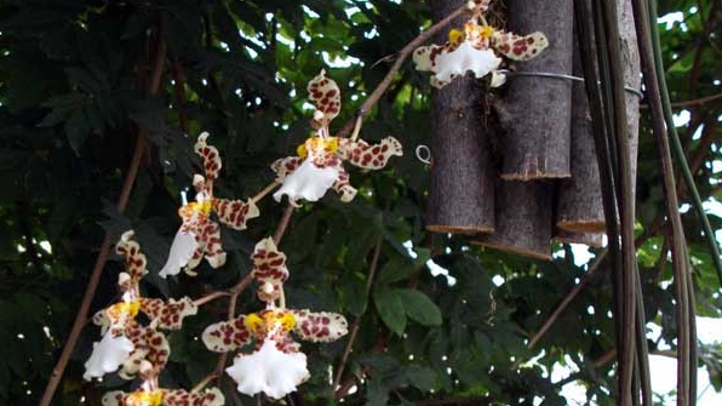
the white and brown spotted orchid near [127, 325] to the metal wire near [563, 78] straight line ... 0.19 meters
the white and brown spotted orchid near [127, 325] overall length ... 0.05 meters
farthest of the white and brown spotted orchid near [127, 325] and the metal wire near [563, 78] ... the metal wire
